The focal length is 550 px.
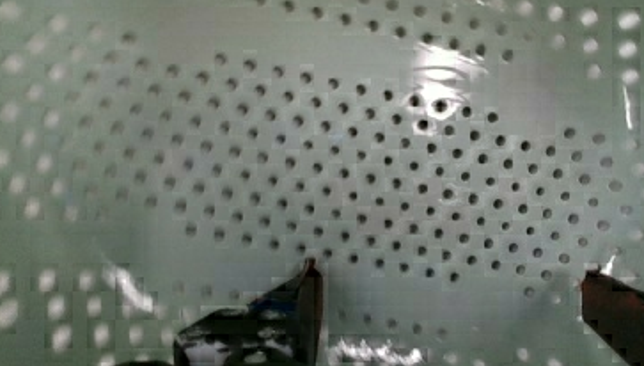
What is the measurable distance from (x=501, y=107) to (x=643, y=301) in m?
0.071

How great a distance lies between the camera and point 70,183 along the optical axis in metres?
0.184

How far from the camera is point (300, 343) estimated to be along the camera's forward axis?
0.374 ft

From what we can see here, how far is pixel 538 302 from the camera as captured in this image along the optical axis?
17.6 centimetres

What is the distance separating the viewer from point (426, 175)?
7.01 inches

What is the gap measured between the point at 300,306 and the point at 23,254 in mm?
107

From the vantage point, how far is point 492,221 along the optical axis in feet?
0.581

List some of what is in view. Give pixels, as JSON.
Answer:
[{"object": "holed floor", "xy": [359, 157]}]

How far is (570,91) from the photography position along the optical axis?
0.174 metres

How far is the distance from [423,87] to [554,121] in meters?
0.044

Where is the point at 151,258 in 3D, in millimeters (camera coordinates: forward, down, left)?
(184, 25, 56)

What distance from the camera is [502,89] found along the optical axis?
0.175 m

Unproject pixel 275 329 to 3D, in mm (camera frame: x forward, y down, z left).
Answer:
(115, 31, 10)

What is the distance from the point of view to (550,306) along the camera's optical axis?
176 millimetres
